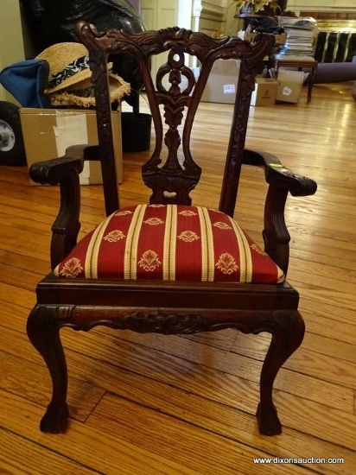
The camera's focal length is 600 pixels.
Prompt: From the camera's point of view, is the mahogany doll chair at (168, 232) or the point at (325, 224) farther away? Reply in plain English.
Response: Farther: the point at (325, 224)

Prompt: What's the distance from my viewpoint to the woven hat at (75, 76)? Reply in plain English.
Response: The woven hat at (75, 76) sits about 6.6 feet away.

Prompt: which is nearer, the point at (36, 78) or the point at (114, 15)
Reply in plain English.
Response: The point at (36, 78), by the look of it.

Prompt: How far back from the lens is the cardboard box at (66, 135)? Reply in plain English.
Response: That's 6.6 feet.

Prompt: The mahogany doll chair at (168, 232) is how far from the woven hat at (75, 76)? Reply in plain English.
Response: Around 3.5 feet.

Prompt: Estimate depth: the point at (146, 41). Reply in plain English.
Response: About 4.0 feet from the camera.

